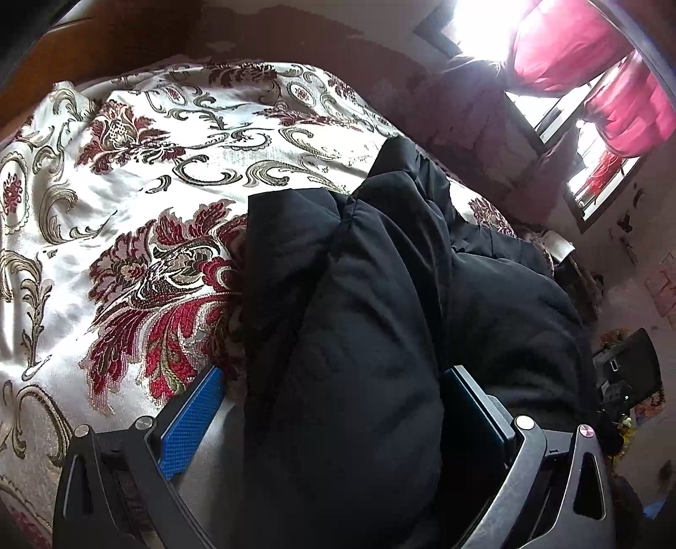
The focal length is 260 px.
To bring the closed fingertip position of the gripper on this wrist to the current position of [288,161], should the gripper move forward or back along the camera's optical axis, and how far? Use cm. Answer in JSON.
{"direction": "forward", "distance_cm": 11.9}

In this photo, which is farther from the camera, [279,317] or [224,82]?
[224,82]

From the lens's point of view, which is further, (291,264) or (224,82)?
(224,82)

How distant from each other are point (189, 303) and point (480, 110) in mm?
1185

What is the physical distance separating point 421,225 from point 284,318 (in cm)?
8.2

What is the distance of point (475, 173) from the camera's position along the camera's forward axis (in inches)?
39.56

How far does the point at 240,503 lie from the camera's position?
0.070 meters

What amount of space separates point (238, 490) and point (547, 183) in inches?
63.55

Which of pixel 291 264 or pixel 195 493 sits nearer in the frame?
pixel 195 493

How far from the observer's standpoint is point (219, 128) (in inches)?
12.56

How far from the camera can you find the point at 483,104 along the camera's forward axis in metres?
0.729

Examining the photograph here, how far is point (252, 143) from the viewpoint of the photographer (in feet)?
0.796

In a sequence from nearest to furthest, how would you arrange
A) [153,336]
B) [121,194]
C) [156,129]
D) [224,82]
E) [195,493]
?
[195,493]
[153,336]
[121,194]
[156,129]
[224,82]

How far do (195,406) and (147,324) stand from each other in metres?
0.048

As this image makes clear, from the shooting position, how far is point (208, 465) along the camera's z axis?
7.5 centimetres

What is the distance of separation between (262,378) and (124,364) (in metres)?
0.061

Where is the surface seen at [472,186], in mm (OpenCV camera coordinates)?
(662, -508, 1056)

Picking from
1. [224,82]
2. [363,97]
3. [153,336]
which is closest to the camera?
[153,336]

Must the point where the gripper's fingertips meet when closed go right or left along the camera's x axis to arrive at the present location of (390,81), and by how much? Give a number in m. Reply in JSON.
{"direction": "right", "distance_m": 0.221}

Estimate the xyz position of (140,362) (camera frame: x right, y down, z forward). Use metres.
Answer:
(-0.079, 0.029, 0.084)

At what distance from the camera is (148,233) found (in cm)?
15.0

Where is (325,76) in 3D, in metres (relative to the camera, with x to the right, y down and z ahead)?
(-0.023, -0.563, 0.513)

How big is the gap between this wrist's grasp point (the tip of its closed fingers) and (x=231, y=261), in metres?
0.078

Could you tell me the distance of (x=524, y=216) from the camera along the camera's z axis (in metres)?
1.121

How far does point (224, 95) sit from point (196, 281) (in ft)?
1.673

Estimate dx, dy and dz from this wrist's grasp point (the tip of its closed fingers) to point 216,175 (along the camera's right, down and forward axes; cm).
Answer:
(-10.6, -14.0, 7.4)

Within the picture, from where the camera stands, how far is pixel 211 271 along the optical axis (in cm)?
13.0
